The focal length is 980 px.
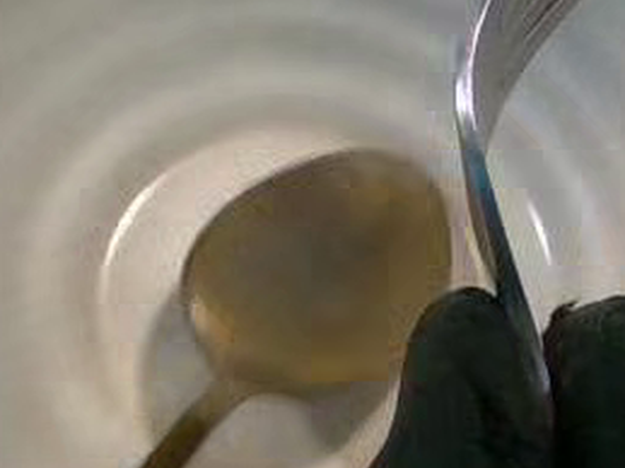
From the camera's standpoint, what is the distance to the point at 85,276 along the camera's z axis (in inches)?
6.56

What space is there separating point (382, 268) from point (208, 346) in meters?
0.030

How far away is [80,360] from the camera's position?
0.524 ft

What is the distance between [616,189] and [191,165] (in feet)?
0.243

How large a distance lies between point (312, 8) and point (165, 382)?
7.0cm

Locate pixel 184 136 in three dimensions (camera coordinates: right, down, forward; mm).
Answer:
(-22, -17, 178)

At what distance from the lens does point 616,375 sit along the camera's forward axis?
74 mm

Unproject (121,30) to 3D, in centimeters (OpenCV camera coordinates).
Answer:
(-3.1, -3.4, 17.2)

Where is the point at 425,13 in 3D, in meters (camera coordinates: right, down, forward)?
(0.020, -0.039, 0.175)

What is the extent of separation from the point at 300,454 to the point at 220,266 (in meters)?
0.033

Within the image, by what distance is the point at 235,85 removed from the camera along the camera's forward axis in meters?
0.180

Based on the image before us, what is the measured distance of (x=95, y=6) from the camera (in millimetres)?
169

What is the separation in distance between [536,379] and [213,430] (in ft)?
0.287

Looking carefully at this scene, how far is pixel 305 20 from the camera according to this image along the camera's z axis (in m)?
0.179

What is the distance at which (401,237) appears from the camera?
0.163m

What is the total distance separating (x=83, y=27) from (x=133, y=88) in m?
0.013

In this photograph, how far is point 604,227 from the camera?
16.7cm

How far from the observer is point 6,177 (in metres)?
0.163
